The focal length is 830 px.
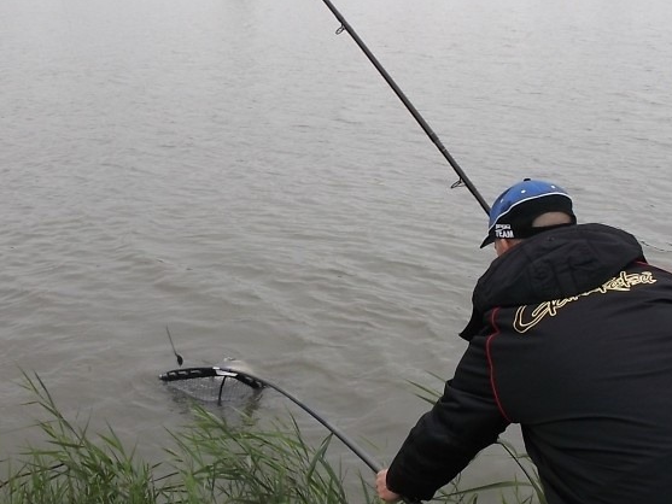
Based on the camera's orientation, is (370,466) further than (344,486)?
No

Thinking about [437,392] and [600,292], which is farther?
[437,392]

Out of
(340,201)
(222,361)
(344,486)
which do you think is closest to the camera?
(344,486)

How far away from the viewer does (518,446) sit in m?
5.83

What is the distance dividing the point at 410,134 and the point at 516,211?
1281cm

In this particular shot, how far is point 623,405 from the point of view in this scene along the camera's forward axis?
79.7 inches

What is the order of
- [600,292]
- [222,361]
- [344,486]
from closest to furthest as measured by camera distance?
[600,292]
[344,486]
[222,361]

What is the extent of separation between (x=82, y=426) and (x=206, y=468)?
2.79 metres

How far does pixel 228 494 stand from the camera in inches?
160

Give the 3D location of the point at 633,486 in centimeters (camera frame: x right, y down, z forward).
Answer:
(71, 56, 199)

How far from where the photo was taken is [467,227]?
33.8ft

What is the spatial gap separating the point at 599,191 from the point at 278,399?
6.73m

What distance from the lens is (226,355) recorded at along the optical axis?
746 cm

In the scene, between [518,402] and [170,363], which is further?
[170,363]

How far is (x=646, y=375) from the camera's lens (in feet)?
6.69

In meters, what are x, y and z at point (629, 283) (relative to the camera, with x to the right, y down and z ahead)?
(0.80, 0.09, 2.24)

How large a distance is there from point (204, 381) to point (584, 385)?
4829 mm

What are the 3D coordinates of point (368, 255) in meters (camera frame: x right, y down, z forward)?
(0.38, 0.03, 9.55)

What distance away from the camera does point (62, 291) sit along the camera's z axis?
8700 mm

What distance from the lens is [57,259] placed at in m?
9.59

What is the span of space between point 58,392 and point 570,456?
5.56 metres

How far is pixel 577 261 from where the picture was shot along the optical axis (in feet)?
7.42

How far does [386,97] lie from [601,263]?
17.1m
